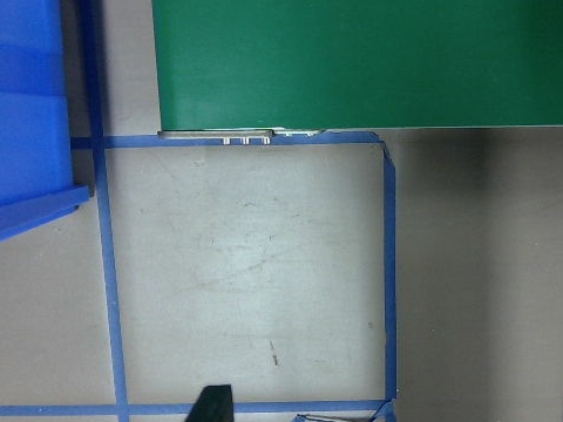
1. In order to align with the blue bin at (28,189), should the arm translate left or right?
Left
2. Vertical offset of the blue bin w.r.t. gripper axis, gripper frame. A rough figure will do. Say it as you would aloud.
Four centimetres up
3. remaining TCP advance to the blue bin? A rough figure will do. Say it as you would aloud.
Twenty-three centimetres
